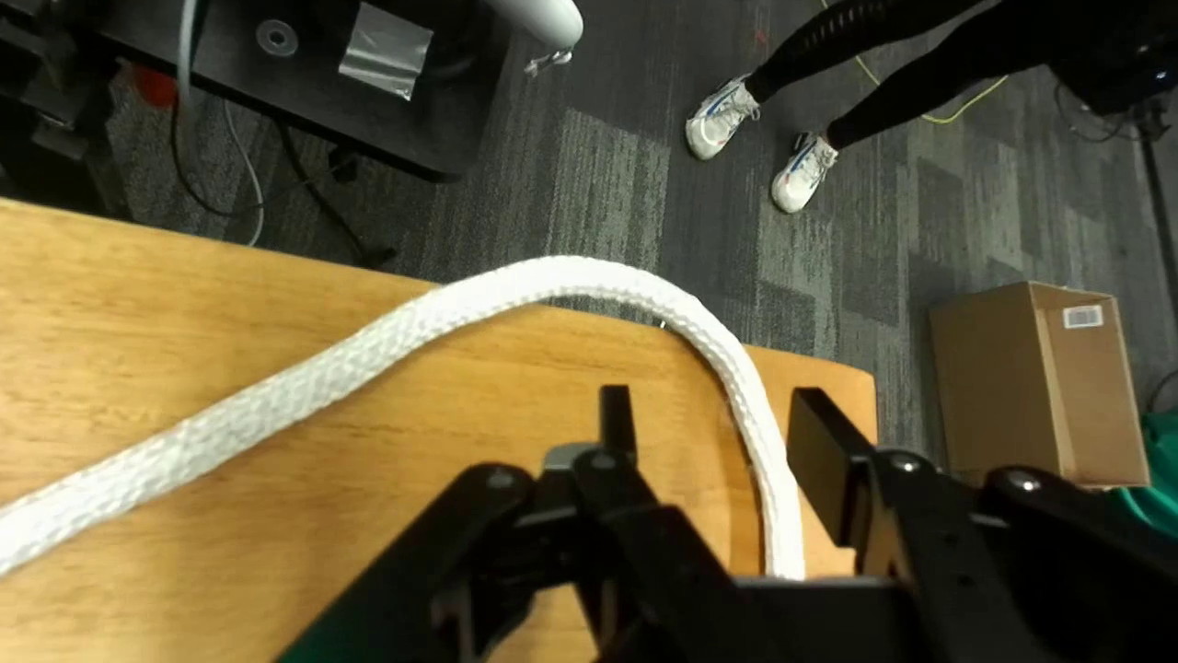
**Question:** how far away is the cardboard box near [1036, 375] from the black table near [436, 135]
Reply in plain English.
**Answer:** About 149.5 centimeters, straight-line.

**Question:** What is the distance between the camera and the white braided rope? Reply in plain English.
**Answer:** Somewhere near 15.4 centimeters.

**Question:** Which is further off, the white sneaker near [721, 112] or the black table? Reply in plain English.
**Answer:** It would be the white sneaker.

